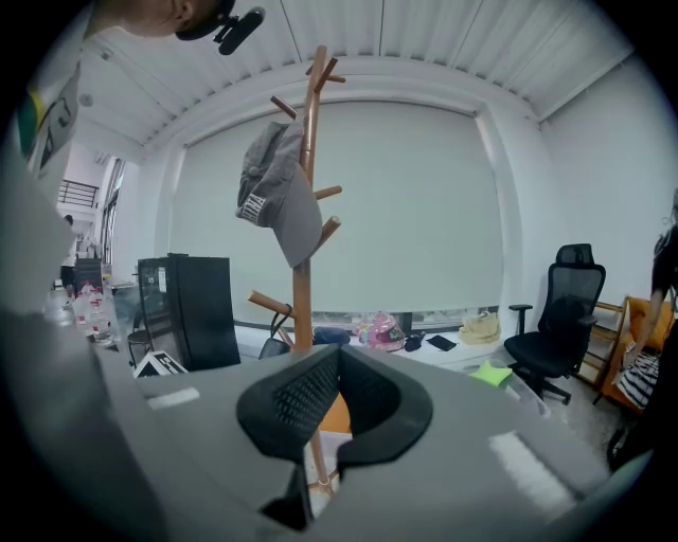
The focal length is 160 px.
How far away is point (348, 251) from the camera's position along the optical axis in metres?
1.155

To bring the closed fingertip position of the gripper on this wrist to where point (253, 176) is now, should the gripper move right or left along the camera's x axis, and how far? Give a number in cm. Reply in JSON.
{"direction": "left", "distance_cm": 12.9}

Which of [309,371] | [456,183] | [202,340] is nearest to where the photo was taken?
[309,371]

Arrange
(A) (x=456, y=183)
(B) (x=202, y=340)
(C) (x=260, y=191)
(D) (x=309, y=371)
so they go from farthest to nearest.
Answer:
(A) (x=456, y=183), (B) (x=202, y=340), (C) (x=260, y=191), (D) (x=309, y=371)

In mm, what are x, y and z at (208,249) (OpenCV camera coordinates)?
(-1271, -171, 1266)

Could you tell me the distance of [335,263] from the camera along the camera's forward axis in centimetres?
116.5

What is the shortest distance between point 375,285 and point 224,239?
1.363 metres

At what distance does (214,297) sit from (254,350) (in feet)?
1.769

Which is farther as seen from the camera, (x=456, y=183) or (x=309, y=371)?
(x=456, y=183)

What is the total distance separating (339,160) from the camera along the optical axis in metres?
1.133

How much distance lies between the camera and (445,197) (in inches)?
42.31

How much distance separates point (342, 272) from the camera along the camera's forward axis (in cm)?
116.4

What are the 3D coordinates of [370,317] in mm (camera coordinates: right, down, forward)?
(203, 351, 1085)

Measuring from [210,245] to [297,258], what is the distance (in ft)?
5.153

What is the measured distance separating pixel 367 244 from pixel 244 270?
1032 millimetres

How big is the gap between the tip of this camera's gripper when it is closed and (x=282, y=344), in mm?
151

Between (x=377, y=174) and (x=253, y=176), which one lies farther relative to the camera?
(x=377, y=174)

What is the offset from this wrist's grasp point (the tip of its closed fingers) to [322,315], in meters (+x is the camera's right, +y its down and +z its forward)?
(-0.147, 0.348, 1.168)

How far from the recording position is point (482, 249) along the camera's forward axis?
3.480 feet

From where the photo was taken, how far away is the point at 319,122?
3.706ft

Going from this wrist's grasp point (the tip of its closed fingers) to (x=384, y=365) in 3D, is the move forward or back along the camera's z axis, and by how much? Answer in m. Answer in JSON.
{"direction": "back", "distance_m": 0.032}

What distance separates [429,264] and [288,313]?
3.740ft

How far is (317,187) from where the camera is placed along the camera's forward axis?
115.5 centimetres

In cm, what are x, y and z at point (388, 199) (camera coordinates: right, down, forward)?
(35.0, -50.5, 111.5)

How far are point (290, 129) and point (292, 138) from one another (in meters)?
0.029

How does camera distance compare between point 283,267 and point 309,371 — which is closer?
point 309,371

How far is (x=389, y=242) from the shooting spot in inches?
44.39
